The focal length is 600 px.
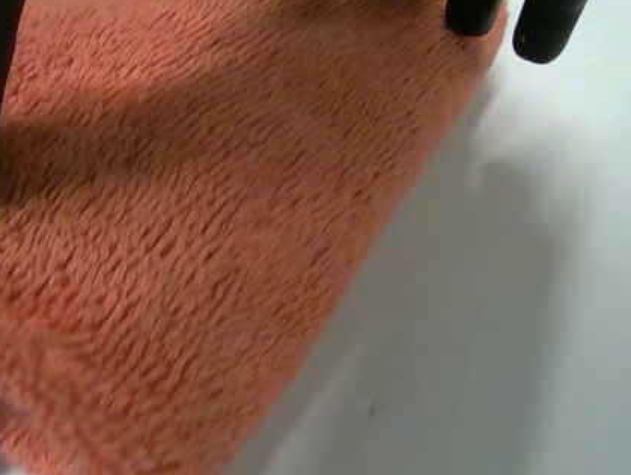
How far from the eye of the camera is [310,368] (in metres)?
0.221

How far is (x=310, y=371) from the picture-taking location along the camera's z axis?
0.724ft

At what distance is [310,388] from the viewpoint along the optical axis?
8.56 inches

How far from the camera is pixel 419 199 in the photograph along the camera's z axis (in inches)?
10.65

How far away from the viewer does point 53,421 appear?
152 millimetres

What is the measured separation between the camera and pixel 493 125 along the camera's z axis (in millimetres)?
302
